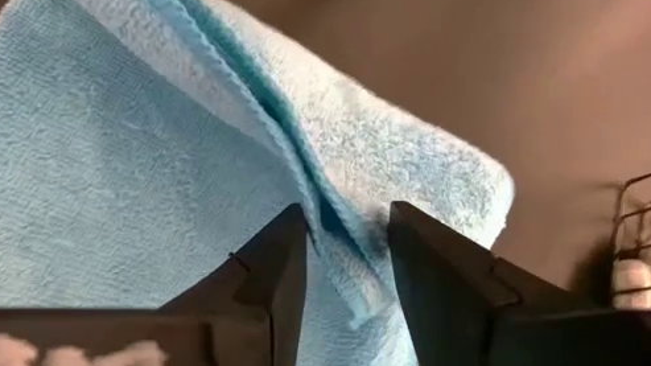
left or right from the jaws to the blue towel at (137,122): Left.
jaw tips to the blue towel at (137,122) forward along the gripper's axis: 57 millimeters.
